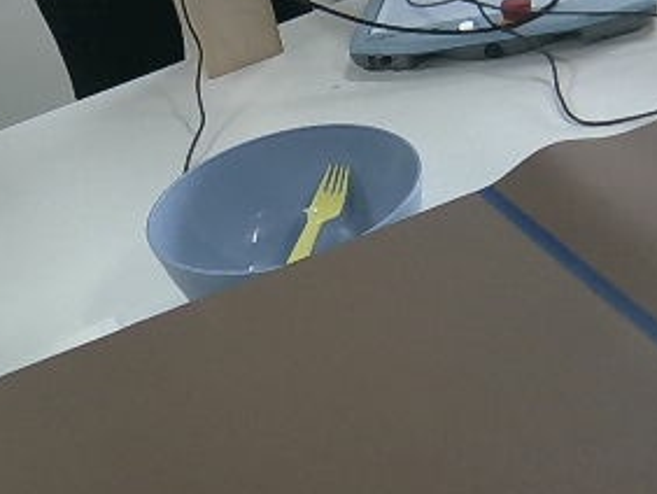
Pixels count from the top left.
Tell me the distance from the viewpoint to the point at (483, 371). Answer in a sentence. The picture puts the point at (483, 371) at a depth of 21.3 inches.
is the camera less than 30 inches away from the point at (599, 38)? No
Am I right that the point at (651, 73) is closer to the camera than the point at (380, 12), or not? Yes
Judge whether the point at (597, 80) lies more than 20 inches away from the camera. Yes
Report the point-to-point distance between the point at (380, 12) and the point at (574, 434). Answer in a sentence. The direct distance between the point at (380, 12) and the point at (574, 434) works out to 30.1 inches.
